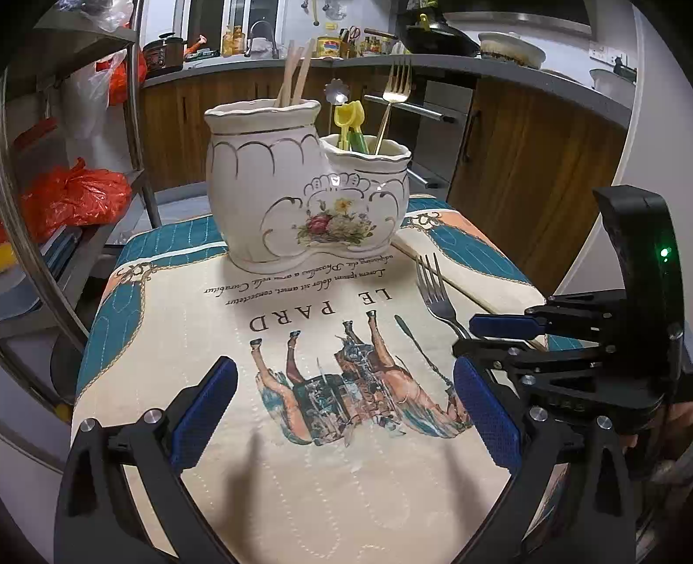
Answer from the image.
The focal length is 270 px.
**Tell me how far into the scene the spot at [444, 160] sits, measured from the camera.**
Around 675 mm.

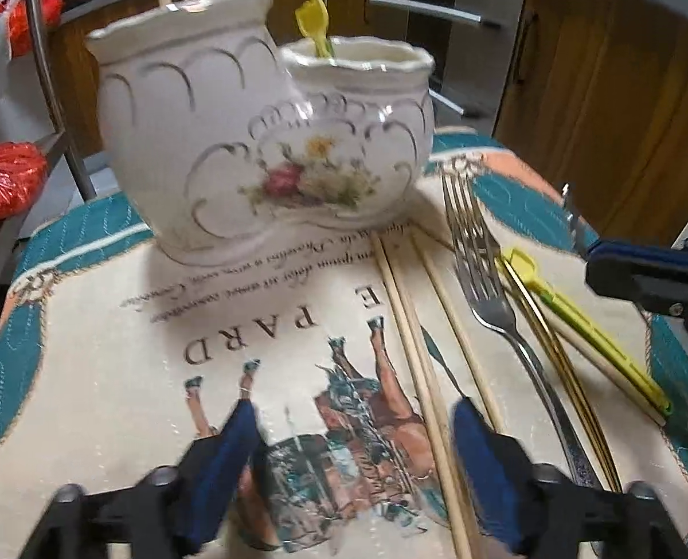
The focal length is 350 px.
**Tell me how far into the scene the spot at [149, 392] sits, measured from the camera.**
Around 130 mm.

